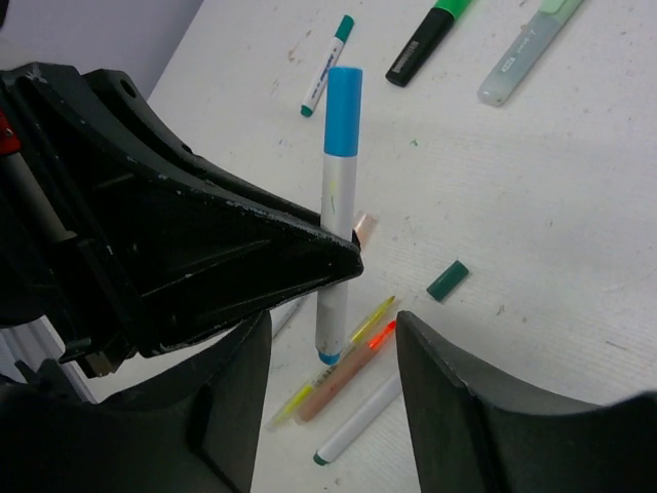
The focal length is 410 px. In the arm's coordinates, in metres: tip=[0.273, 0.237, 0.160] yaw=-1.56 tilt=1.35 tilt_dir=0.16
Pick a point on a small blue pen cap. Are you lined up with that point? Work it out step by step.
Small blue pen cap: pixel (341, 133)
Spot straight below the gripper: (454, 359)
Offset right in the picture ≈ 0.021 m, after correcting for the viewing angle (in raw pixels, the point is left of the landing spot)
Offset up in the picture ≈ 0.050 m
Picture right, in the arm's axes = (cos(yaw), sin(yaw)) = (cos(-1.56), sin(-1.56)) = (0.011, -1.000)
Picture up, in the arm's axes = (-sin(yaw), cos(yaw)) = (1.000, 0.011)
Move = offset right × picture right + offset up × picture up = 0.021 × (0.011, -1.000) + 0.050 × (1.000, 0.011) = (0.050, -0.020) m
Target = tip + move = (0.273, 0.237) + (0.050, -0.020) = (0.323, 0.217) m
Length of the move = √(0.050² + (-0.020)²) = 0.054 m
Lined up (within 0.02 m)? 0.054 ≥ 0.02, so no
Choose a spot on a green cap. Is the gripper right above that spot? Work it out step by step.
Green cap: pixel (345, 26)
Spot straight below the gripper: (454, 359)
Offset right in the picture ≈ -0.071 m
Offset up in the picture ≈ 0.354 m
Picture right, in the arm's axes = (cos(yaw), sin(yaw)) = (cos(-1.56), sin(-1.56)) = (0.011, -1.000)
Picture up, in the arm's axes = (-sin(yaw), cos(yaw)) = (1.000, 0.011)
Move = offset right × picture right + offset up × picture up = -0.071 × (0.011, -1.000) + 0.354 × (1.000, 0.011) = (0.353, 0.075) m
Target = tip + move = (0.273, 0.237) + (0.353, 0.075) = (0.626, 0.312) m
Length of the move = √(0.353² + 0.075²) = 0.361 m
Lined up (within 0.02 m)? 0.361 ≥ 0.02, so no
